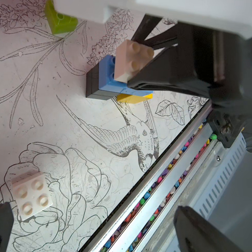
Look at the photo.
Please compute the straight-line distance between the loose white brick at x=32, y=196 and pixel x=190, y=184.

Around 24.4 cm

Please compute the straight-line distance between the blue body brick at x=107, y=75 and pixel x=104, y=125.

Around 7.6 cm

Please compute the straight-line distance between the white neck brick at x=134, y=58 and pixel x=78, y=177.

Around 14.3 cm

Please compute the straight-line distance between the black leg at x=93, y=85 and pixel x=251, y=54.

Around 15.2 cm

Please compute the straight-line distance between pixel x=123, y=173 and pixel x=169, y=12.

Around 20.6 cm

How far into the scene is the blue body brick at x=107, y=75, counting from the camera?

Around 17.9 cm

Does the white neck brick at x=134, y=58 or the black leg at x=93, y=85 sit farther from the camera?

The black leg

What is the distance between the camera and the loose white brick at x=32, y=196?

Around 16.0 cm

